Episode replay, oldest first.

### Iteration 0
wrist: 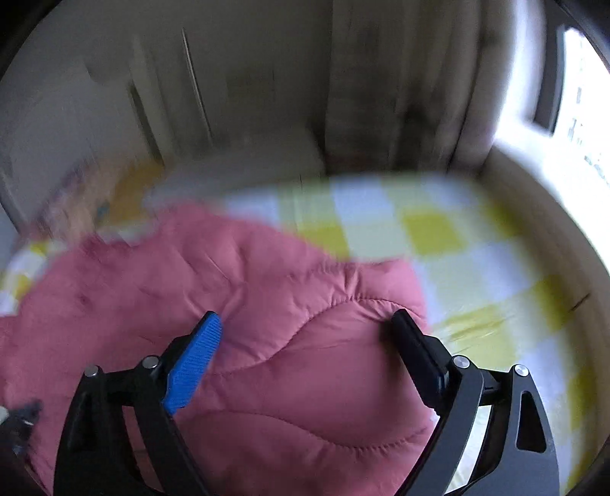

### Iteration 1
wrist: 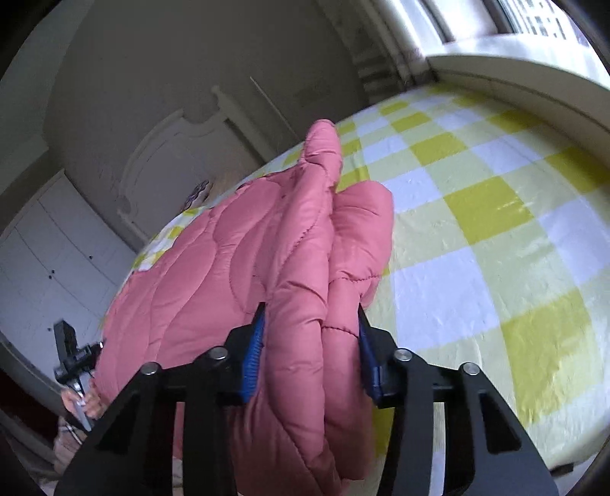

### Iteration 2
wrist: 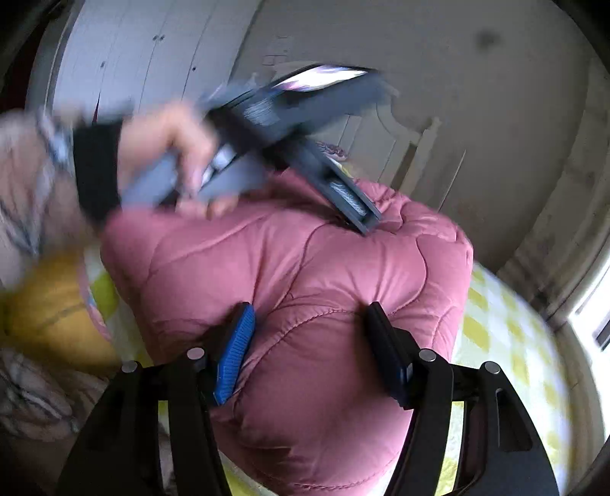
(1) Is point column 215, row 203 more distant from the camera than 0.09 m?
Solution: Yep
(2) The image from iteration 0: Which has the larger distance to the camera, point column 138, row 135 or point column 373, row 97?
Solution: Point column 138, row 135
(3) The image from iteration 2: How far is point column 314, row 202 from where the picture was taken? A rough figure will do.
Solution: 0.16 m
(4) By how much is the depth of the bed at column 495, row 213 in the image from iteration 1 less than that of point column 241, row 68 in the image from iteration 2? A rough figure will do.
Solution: 1.56 m
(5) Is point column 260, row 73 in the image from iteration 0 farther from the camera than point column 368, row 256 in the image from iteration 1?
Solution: Yep
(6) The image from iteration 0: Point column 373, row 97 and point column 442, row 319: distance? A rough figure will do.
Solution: 0.47 m
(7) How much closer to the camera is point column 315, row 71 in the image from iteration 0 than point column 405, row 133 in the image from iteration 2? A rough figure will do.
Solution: 0.47 m
